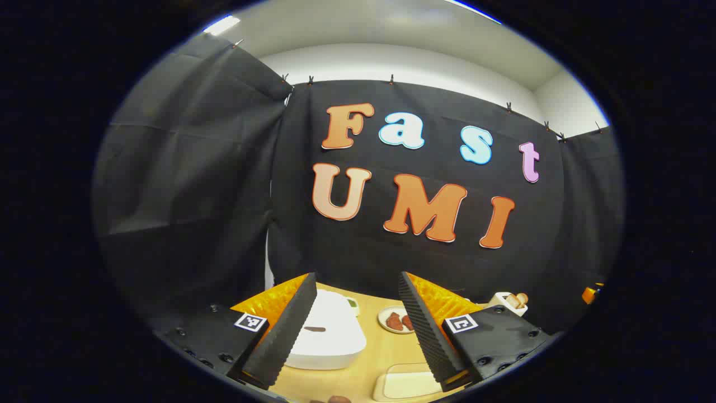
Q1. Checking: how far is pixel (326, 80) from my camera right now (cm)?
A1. About 93.1 cm

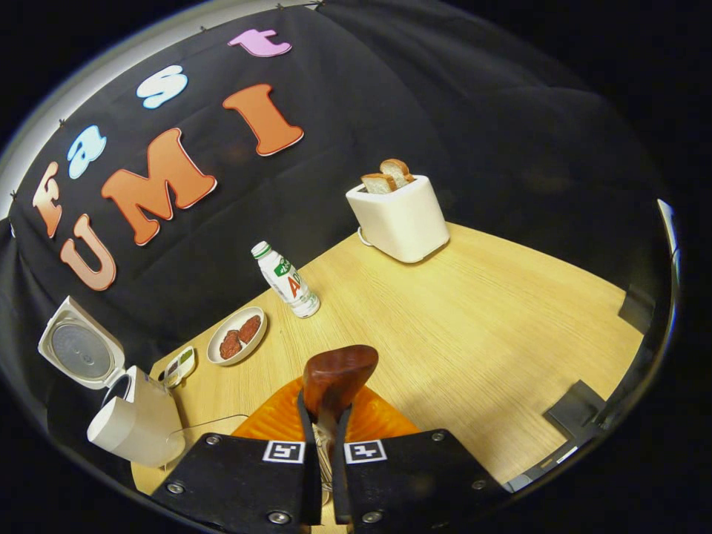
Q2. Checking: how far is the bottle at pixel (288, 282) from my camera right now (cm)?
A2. About 43.5 cm

